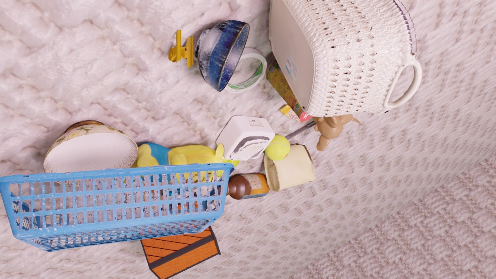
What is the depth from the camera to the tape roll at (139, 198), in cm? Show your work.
Edges: (124, 197), (162, 197)
Physical span across the view ≈ 8.9 cm
Span in pixels = 162 - 124 = 38 px
Focal length ≈ 360 px
Distance from the camera = focal length * physical span / span in pixels = 360 * 8.9 / 38 = 84.3 cm
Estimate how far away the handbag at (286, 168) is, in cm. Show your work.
Edges: (265, 173), (311, 159)
Physical span across the view ≈ 13.3 cm
Span in pixels = sqrt((311 - 265)^2 + (173 - 159)^2) = 48 px
Distance from the camera = focal length * physical span / span in pixels = 360 * 13.3 / 48 = 99.8 cm
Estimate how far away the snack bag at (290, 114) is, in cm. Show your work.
Edges: (283, 106), (299, 121)
Physical span across the view ≈ 5.4 cm
Span in pixels = sqrt((299 - 283)^2 + (121 - 106)^2) = 22 px
Distance from the camera = focal length * physical span / span in pixels = 360 * 5.4 / 22 = 88.4 cm
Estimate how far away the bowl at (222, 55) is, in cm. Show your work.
Edges: (239, 21), (211, 87)
Physical span across the view ≈ 11.2 cm
Span in pixels = sqrt((239 - 211)^2 + (87 - 21)^2) = 72 px
Distance from the camera = focal length * physical span / span in pixels = 360 * 11.2 / 72 = 56.0 cm
